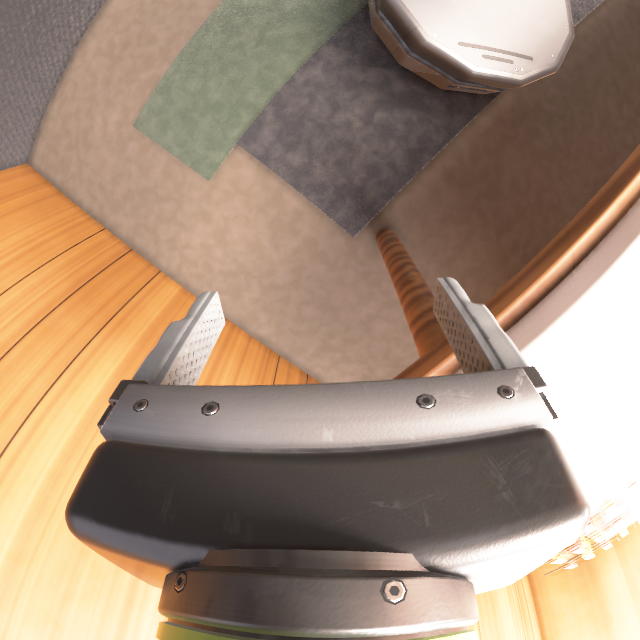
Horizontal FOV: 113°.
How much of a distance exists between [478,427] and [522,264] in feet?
3.989

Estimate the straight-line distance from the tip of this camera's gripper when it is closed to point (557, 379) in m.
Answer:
0.333

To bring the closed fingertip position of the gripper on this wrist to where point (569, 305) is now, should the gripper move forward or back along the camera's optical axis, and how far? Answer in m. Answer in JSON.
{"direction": "forward", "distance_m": 0.113}

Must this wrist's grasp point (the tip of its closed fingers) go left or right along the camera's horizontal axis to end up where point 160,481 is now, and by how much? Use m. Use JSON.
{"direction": "left", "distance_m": 0.035}

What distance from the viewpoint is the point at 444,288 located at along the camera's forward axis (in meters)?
0.144

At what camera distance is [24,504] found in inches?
13.65

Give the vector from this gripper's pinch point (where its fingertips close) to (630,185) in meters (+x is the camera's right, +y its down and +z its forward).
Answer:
(0.367, -0.151, 0.072)

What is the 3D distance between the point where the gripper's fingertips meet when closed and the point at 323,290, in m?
0.953

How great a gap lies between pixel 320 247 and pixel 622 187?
0.869m

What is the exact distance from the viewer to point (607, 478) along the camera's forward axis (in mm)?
487

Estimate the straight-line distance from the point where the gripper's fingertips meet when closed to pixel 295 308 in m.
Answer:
0.994

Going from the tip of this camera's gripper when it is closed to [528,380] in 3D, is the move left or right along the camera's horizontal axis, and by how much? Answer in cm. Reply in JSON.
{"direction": "right", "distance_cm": 5.0}

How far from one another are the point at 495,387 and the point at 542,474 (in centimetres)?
2.6

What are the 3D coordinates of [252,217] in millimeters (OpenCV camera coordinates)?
(-215, -326, 983)

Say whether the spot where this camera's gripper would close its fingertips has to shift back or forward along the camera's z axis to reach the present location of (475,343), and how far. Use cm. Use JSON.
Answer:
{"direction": "back", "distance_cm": 5.5}

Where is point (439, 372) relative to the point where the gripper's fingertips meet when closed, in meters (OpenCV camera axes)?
(0.145, 0.075, 0.218)

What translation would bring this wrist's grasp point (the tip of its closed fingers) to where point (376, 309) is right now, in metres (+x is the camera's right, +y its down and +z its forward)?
(0.198, -0.027, 0.980)

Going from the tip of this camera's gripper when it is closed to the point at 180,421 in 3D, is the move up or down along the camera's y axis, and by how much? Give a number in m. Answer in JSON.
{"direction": "down", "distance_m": 0.034}

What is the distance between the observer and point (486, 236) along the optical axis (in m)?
0.979

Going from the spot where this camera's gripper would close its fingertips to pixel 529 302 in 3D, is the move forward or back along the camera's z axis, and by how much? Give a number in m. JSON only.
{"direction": "forward", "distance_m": 0.162}
